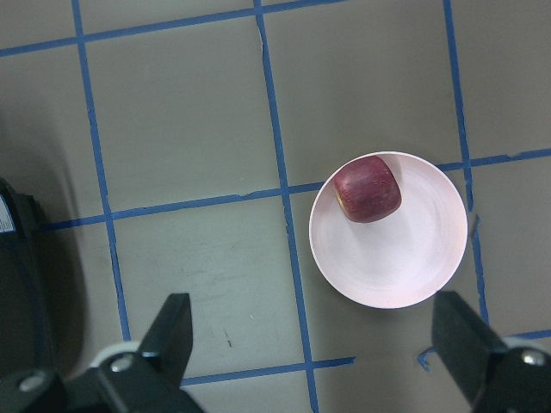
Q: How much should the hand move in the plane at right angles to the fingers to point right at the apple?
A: Translate 0.07 meters to the right and 0.00 meters up.
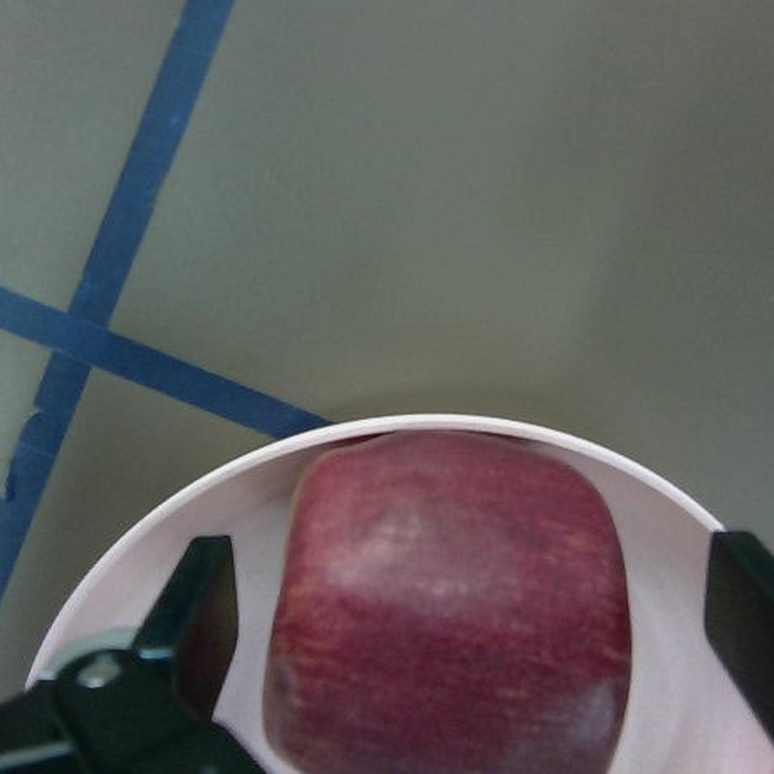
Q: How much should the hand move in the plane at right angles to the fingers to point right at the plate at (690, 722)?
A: Translate 0.06 meters to the right and 0.07 meters down.
